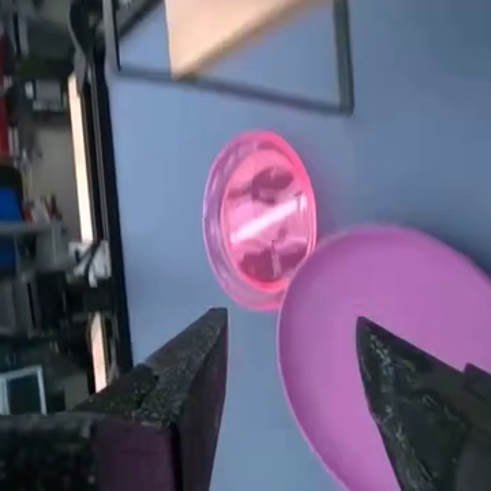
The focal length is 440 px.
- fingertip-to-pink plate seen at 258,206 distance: 11.9 in.
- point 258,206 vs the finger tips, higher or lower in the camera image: Higher.
